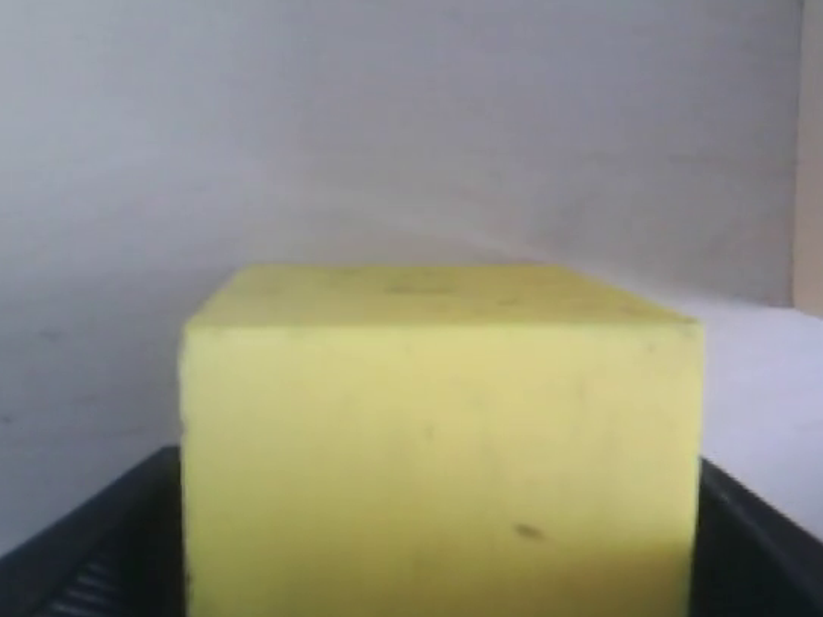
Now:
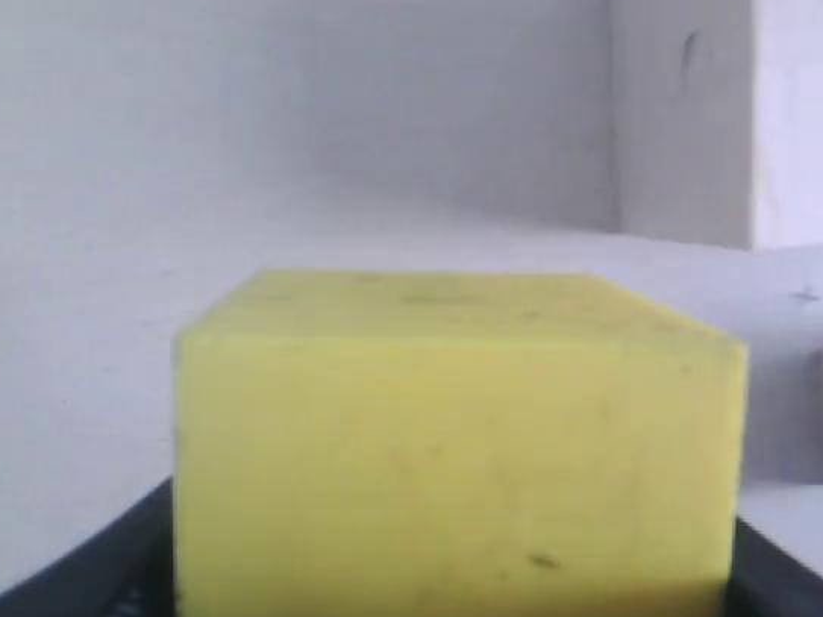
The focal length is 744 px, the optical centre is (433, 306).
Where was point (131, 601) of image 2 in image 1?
on the gripper
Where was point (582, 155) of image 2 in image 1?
[748, 176]
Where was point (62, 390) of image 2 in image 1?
out of view
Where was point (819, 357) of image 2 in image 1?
out of view
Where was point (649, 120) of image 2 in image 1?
out of view
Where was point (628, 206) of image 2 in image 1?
[821, 268]
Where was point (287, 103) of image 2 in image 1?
[262, 55]
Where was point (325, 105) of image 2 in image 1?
[328, 63]
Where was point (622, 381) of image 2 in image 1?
moved
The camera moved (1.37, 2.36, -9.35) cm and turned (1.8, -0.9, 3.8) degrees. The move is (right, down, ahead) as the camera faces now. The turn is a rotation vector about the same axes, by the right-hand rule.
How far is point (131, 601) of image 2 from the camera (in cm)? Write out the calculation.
In image 1: it moves with the camera, so can't triangulate
Depth by eye ≈ 7.7 cm
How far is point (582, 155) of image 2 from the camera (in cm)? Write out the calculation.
In image 1: (748, 176)
Lens distortion: small
Corrected for the turn = (748, 176) rotated by (-1.8, 0.9, -3.8) degrees = (752, 178)
Parallax in x = 752 - 582 = 170 px
Pixels from centre = 752 - 433 = 319 px
Depth = (focal length · move right - pixels from centre · move ahead) / parallax = (744 · 1.37 - 319 · (-9.35)) / 170 = (1019.28 - (-2982.65)) / 170 = 4001.93 / 170 = 23.5 cm
